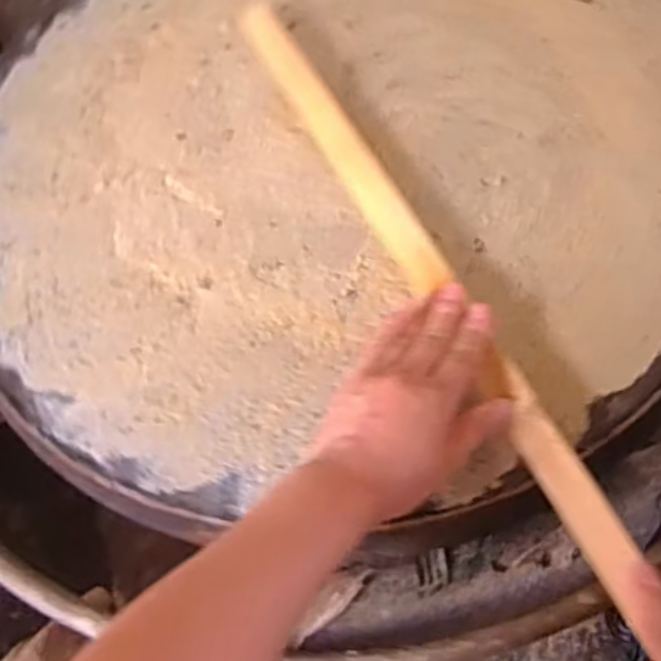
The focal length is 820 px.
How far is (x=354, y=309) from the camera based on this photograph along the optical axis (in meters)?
0.613

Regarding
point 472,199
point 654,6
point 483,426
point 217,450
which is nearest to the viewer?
point 483,426

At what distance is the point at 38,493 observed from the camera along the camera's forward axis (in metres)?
1.019

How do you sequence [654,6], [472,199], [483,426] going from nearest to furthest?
[483,426] < [472,199] < [654,6]

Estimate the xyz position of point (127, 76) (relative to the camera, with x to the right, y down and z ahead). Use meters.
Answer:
(-0.171, -0.216, 0.755)

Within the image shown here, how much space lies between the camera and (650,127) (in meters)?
0.642

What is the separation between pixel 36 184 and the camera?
71.4cm

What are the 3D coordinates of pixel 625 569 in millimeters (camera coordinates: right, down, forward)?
(173, 140, 458)

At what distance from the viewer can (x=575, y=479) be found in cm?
50.0

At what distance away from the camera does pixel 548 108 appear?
0.666m

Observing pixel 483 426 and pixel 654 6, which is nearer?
pixel 483 426

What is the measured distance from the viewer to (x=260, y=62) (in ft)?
2.396

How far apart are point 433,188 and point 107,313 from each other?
10.44 inches

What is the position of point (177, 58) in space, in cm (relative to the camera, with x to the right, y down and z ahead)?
(-12.8, -23.3, 75.2)

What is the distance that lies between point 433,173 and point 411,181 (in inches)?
0.75

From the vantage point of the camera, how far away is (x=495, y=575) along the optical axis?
69.8 cm

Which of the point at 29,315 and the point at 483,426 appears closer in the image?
the point at 483,426

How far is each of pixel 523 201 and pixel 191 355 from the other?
0.907ft

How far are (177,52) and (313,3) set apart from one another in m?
0.128

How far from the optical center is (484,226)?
0.628m

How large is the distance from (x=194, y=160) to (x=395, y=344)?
0.845 feet

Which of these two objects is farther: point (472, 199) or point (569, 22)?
point (569, 22)

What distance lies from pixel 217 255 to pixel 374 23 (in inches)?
10.23
